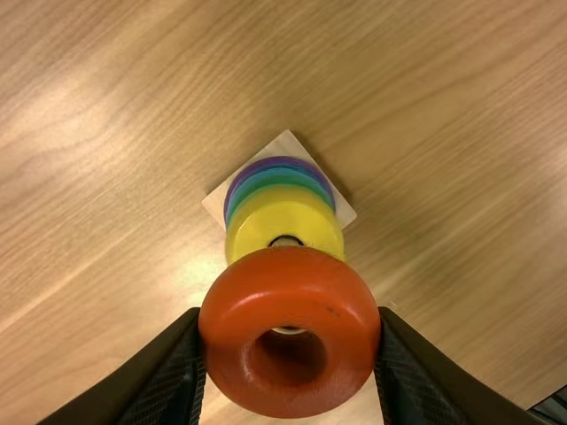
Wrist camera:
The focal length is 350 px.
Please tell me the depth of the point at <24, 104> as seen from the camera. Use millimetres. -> 252 mm
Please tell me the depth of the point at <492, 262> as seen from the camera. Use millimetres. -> 295 mm
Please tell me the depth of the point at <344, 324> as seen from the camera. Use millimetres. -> 74 mm
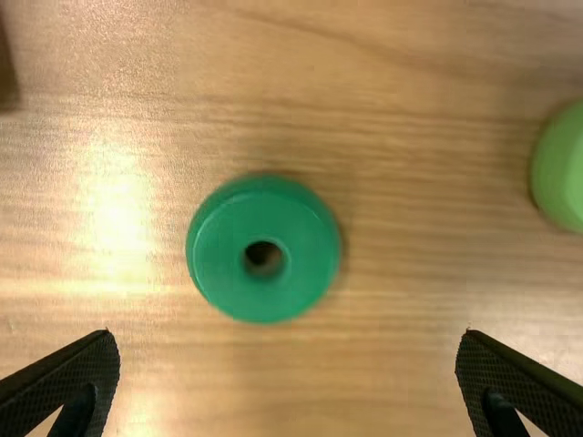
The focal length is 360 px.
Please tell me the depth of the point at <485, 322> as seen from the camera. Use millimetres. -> 161 mm
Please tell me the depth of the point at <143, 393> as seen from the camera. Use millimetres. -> 168 mm
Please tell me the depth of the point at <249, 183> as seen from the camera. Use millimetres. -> 128 mm
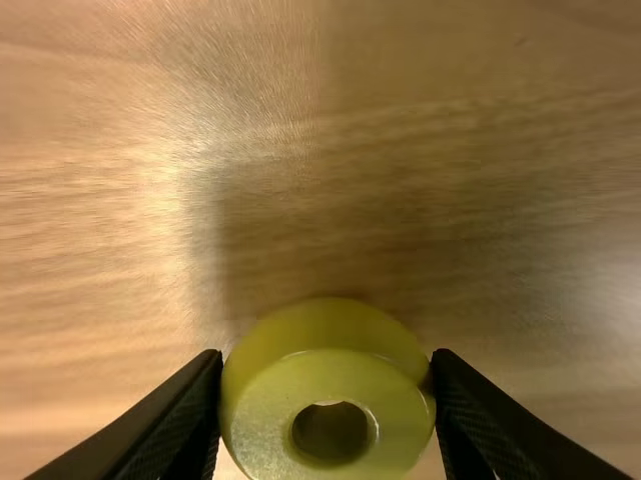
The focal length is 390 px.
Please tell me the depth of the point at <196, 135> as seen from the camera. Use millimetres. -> 85 mm
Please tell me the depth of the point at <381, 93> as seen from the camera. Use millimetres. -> 84 mm
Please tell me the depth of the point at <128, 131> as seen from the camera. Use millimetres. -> 84 mm
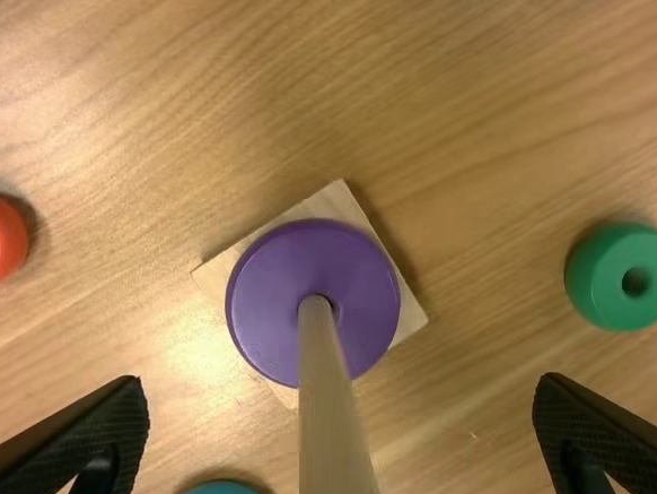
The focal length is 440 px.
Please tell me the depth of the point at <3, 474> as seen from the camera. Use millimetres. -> 58 mm
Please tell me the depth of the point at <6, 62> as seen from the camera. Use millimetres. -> 202 mm
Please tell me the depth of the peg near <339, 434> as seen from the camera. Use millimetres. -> 87 mm
